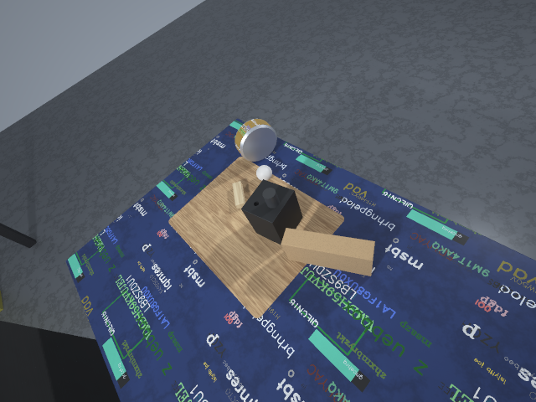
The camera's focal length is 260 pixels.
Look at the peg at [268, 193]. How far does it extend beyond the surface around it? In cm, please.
2.5

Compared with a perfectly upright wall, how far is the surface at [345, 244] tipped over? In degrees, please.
90

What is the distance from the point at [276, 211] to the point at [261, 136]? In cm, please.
20.3

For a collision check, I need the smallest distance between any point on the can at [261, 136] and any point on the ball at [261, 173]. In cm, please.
3.3

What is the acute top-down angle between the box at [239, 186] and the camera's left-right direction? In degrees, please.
79

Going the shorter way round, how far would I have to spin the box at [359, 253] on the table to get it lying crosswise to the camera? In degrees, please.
18

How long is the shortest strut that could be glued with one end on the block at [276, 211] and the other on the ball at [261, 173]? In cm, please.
5.9

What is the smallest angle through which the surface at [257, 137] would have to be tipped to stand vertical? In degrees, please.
0

